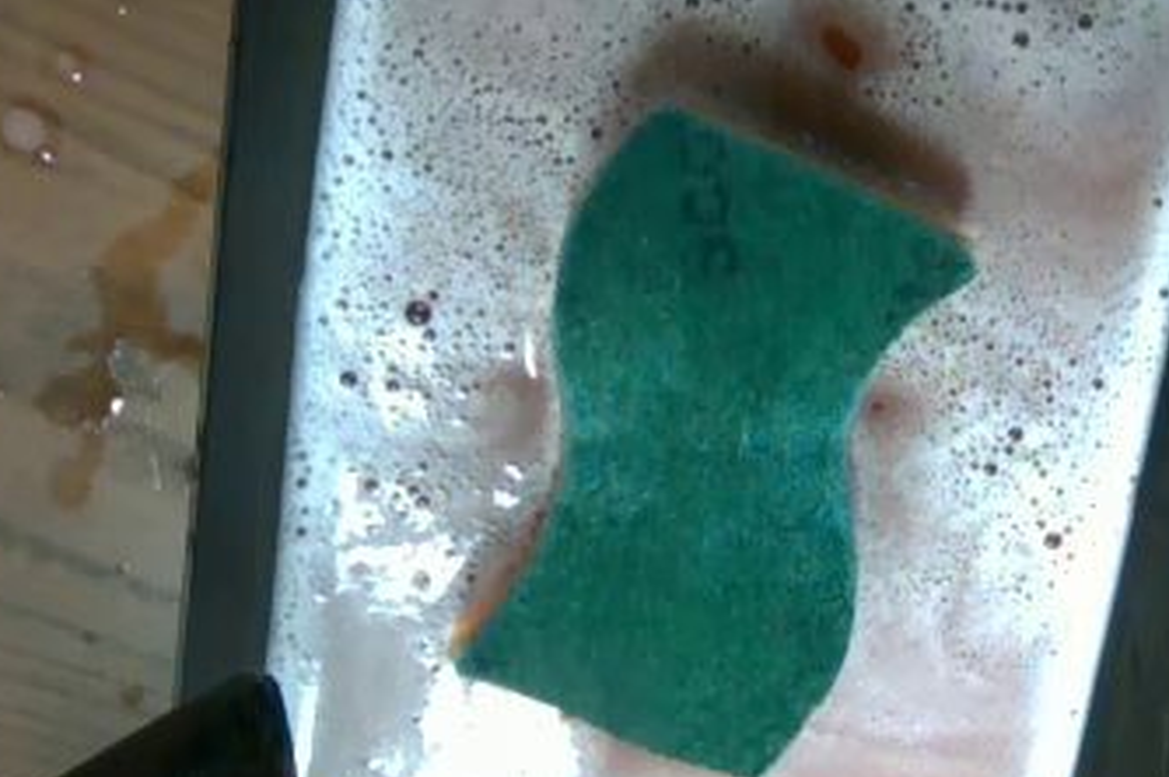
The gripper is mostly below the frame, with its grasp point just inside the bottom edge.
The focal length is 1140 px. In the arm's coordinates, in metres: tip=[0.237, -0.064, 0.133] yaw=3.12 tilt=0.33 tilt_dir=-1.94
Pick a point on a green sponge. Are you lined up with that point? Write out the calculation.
Green sponge: pixel (715, 439)
Where the gripper would land: (661, 426)
Offset right in the image: about 0.010 m
Offset up in the image: about -0.003 m
Image right, in the arm's axes = (cos(yaw), sin(yaw)) = (cos(3.12), sin(3.12)) = (-1.000, 0.022)
Image up, in the arm's axes = (-sin(yaw), cos(yaw)) = (-0.022, -1.000)
Move = offset right * image right + offset up * image up = 0.010 * (-1.000, 0.022) + (-0.003) * (-0.022, -1.000) = (-0.010, 0.003) m
New position = tip + move = (0.237, -0.064) + (-0.010, 0.003) = (0.227, -0.061) m
Distance to move = sqrt((-0.010)^2 + 0.003^2) = 0.010 m
Lined up (within 0.02 m)? 0.010 < 0.02, so yes
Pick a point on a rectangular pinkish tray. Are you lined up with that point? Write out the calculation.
Rectangular pinkish tray: pixel (271, 232)
Where the gripper would land: (661, 426)
Offset right in the image: about -0.072 m
Offset up in the image: about 0.034 m
Image right, in the arm's axes = (cos(yaw), sin(yaw)) = (cos(3.12), sin(3.12)) = (-1.000, 0.022)
Image up, in the arm's axes = (-sin(yaw), cos(yaw)) = (-0.022, -1.000)
Move = offset right * image right + offset up * image up = -0.072 * (-1.000, 0.022) + 0.034 * (-0.022, -1.000) = (0.071, -0.036) m
New position = tip + move = (0.237, -0.064) + (0.071, -0.036) = (0.308, -0.100) m
Distance to move = sqrt(0.071^2 + (-0.036)^2) = 0.080 m
Lined up (within 0.02 m)? 0.080 >= 0.02, so no
